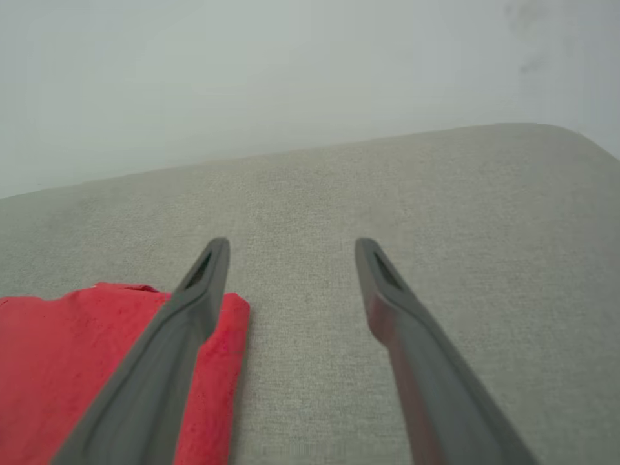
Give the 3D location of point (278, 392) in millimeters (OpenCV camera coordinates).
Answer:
(-21, 107, 209)

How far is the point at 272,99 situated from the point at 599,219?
0.518 meters

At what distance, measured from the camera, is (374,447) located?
18.4 cm

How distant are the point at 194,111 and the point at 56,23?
0.931 feet

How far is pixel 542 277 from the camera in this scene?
249 millimetres

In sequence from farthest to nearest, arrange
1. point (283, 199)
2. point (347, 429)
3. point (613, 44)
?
1. point (613, 44)
2. point (283, 199)
3. point (347, 429)

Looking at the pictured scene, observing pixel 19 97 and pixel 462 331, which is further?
pixel 19 97

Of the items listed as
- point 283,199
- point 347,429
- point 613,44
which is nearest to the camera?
point 347,429

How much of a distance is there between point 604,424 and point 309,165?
36.3cm

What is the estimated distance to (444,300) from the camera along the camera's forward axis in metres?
0.242

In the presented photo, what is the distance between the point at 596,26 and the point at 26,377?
847mm

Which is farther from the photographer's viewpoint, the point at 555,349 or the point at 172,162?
the point at 172,162

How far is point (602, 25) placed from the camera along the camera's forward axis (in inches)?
20.06

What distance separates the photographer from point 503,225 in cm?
29.4

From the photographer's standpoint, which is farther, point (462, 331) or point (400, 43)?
point (400, 43)

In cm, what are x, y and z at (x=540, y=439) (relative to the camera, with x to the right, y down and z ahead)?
(12.9, 11.6, 17.9)

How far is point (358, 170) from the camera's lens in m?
0.399

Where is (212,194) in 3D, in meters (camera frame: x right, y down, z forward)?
(-0.129, -0.051, 0.406)

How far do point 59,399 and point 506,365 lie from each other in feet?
0.929

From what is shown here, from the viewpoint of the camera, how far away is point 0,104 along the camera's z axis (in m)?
0.620

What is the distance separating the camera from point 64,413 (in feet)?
0.583

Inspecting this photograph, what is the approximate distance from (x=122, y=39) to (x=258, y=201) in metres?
0.453

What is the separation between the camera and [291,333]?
9.30 inches
